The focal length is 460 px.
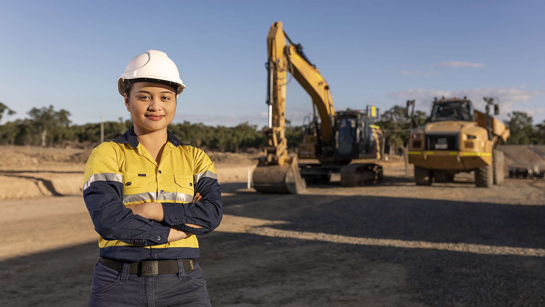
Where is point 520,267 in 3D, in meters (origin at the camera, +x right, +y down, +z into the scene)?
(3.76, 1.72, 6.90)

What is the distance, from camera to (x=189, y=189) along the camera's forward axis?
7.48 feet

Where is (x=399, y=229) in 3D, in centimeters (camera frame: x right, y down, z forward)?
(281, 168, 1005)

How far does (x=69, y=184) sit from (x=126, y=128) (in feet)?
136

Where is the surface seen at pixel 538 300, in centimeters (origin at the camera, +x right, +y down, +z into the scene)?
(309, 171, 530)

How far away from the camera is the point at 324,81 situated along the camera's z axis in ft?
67.4

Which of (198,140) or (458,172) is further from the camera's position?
(198,140)

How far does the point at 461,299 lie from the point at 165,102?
15.3 feet

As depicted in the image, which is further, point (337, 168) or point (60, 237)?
point (337, 168)

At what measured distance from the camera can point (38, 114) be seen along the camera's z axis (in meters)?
66.1

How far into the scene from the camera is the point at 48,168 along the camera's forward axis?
28.3 m

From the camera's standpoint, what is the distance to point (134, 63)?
7.27 feet

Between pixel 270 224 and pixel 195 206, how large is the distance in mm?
8736

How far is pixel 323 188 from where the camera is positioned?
19531 mm

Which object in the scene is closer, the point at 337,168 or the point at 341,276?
the point at 341,276

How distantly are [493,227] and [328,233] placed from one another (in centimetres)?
381

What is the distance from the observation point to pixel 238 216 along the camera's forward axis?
1207cm

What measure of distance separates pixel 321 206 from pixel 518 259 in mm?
6746

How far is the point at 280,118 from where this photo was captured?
16.4 m

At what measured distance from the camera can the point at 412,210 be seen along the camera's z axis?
1253 centimetres

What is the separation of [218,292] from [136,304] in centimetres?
381

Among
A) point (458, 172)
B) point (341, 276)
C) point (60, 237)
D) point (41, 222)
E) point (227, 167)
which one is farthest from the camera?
point (227, 167)

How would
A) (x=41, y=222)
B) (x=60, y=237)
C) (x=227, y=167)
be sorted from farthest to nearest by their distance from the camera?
(x=227, y=167) → (x=41, y=222) → (x=60, y=237)
